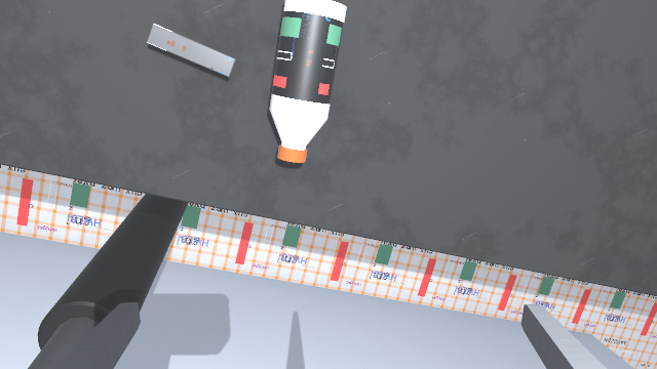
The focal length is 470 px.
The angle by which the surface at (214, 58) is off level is 0°.
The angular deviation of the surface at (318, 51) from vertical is 78°.
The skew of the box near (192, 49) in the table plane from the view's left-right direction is 23°.
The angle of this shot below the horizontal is 73°.
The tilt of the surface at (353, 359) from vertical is 0°.
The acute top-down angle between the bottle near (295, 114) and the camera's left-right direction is 80°.
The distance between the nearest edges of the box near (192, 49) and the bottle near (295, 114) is 4 cm.
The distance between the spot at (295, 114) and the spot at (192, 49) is 12 cm.
